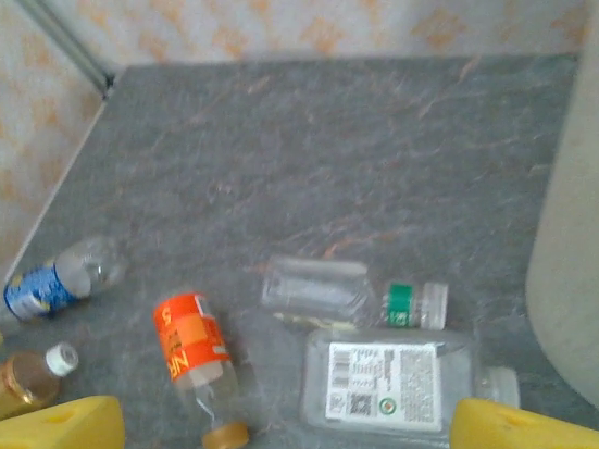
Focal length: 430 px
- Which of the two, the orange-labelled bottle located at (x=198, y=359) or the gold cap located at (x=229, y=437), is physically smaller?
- the gold cap
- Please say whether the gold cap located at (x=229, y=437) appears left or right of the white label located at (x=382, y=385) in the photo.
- left
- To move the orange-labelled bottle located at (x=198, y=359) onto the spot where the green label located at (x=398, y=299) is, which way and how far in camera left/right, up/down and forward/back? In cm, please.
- right: 17.5 cm, then up: 5.8 cm, then back: 2.9 cm
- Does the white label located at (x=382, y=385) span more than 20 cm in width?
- nope
